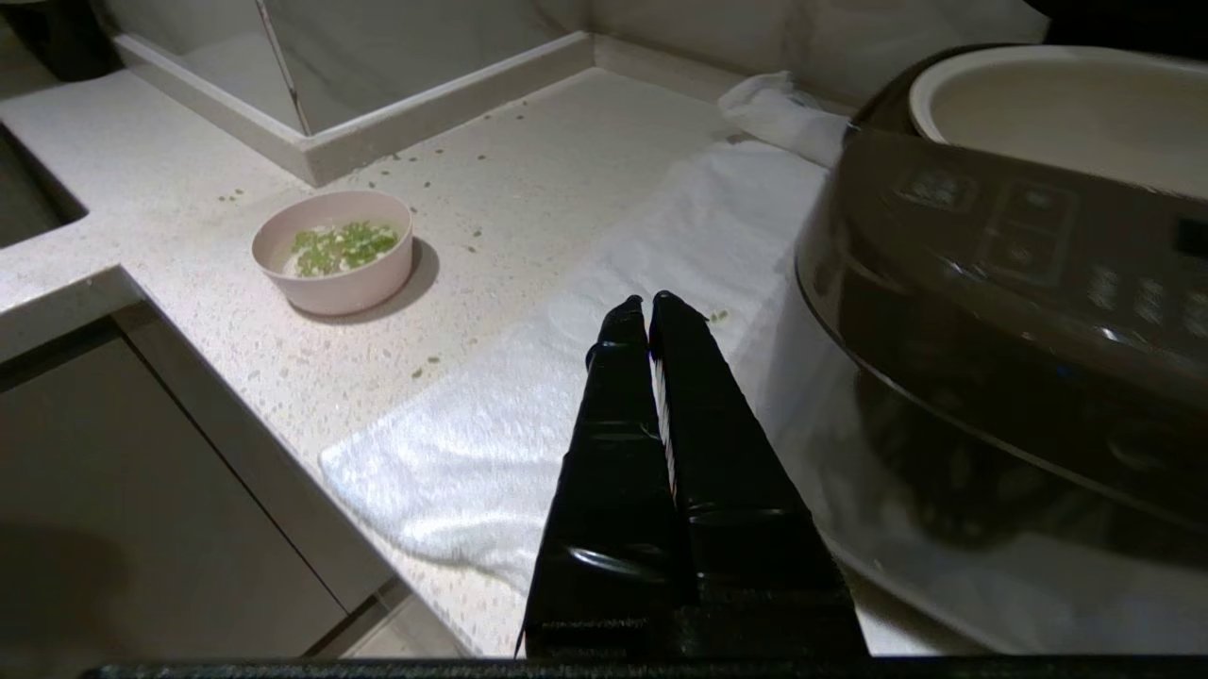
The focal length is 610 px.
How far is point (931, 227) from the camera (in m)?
0.184
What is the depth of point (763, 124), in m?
0.620
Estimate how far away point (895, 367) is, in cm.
19.4
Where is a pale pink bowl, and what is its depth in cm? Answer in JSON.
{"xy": [342, 293], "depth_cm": 44.6}
